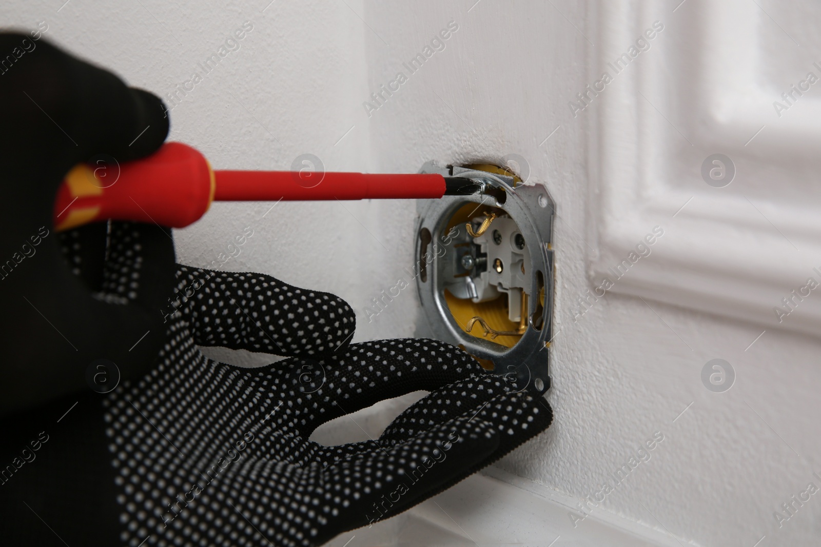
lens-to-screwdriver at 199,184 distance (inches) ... 10.9
